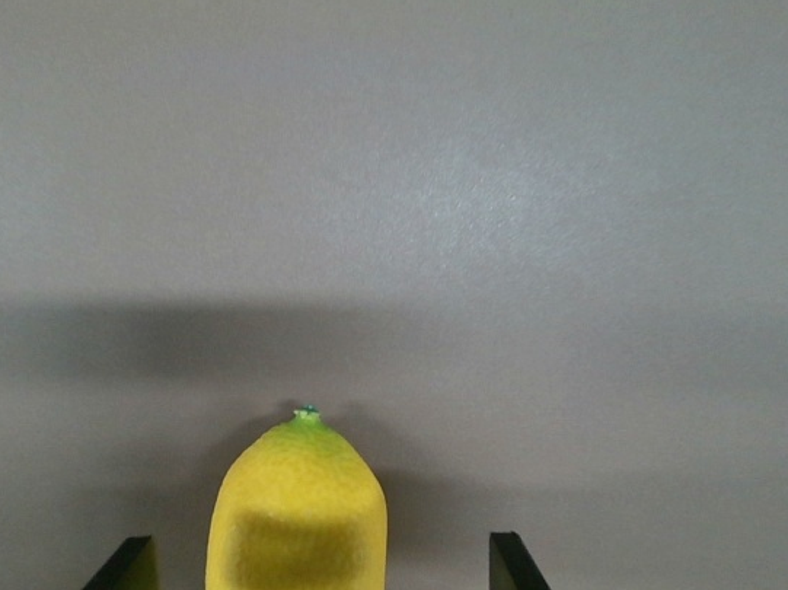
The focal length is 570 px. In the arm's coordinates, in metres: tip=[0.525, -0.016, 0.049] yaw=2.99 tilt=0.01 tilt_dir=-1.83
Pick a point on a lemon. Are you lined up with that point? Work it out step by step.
Lemon: pixel (296, 554)
Where the gripper would land: (325, 536)
Error right in the image ≈ -0.008 m
Error up in the image ≈ -0.004 m
Image right, in the arm's axes = (cos(yaw), sin(yaw)) = (cos(2.99), sin(2.99)) = (-0.989, 0.151)
Image up, in the arm's axes = (-sin(yaw), cos(yaw)) = (-0.151, -0.989)
Move = error right * image right + error up * image up = -0.008 * (-0.989, 0.151) + (-0.004) * (-0.151, -0.989) = (0.009, 0.003) m
Goal = tip + move = (0.525, -0.016) + (0.009, 0.003) = (0.534, -0.013) m
Distance to move = sqrt(0.009^2 + 0.003^2) = 0.009 m
Lined up (within 0.02 m)? 0.009 < 0.02, so yes
